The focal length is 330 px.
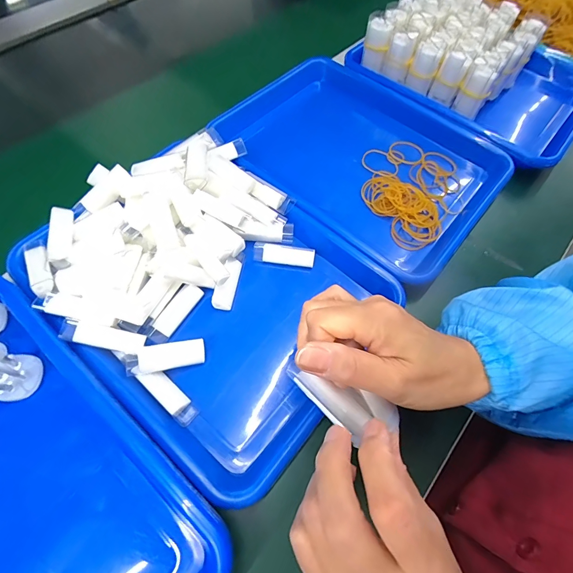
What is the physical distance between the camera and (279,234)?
364mm

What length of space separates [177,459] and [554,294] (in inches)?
12.13

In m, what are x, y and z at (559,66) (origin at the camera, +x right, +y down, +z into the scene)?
(0.427, -0.343, 0.506)

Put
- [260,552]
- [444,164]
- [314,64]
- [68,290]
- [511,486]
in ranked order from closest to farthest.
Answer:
[511,486] < [260,552] < [68,290] < [444,164] < [314,64]

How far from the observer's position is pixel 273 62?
1412 mm

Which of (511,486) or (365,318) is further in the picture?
(511,486)

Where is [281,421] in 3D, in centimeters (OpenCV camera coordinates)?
(-0.4, 11.9, 29.5)

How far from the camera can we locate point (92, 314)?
0.300 metres

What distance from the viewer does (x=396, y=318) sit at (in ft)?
0.653

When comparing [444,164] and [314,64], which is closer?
[444,164]

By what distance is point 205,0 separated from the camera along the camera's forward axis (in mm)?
1326

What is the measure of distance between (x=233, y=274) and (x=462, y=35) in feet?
1.466

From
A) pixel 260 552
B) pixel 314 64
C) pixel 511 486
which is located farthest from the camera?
pixel 314 64

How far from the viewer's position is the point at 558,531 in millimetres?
187

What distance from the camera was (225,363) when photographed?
1.036 feet

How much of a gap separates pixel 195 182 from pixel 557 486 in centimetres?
36.5

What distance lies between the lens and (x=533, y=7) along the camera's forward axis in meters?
0.556

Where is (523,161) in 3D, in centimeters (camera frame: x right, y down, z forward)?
(30.2, -15.8, 41.4)

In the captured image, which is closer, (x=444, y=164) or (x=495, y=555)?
(x=495, y=555)

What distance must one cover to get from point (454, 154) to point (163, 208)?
38.1cm

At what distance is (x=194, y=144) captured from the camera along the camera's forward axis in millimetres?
364

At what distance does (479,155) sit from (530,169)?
0.221 feet

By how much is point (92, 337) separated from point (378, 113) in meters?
0.460
